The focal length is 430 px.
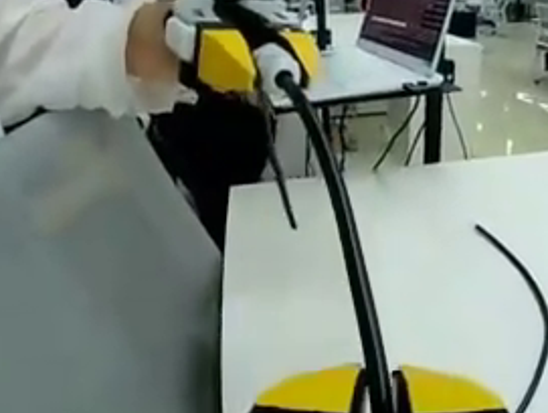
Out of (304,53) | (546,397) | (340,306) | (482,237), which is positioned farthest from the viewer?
(482,237)

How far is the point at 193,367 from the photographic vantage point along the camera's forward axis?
36.5 centimetres

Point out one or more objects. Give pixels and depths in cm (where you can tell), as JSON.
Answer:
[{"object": "cable", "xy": [356, 276]}, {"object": "gland", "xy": [280, 67], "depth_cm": 19.0}]

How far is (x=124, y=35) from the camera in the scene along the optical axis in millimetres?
324

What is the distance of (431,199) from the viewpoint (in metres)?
0.570

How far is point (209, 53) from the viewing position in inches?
8.20

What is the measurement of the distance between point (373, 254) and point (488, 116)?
3.131 meters

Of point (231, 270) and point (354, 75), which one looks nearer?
point (231, 270)

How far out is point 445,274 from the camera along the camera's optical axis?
1.409ft

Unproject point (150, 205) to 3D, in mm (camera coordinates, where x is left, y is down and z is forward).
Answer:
(129, 0, 431)

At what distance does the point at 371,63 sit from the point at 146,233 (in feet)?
1.665

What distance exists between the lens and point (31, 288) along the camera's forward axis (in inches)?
10.04

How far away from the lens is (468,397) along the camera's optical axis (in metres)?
0.084

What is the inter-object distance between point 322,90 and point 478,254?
31.7 cm

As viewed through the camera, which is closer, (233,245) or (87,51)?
(87,51)

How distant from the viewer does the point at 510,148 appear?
247.1 cm

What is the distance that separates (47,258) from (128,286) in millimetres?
84

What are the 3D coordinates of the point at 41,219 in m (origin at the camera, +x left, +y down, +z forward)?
(0.179, 0.012, 0.289)
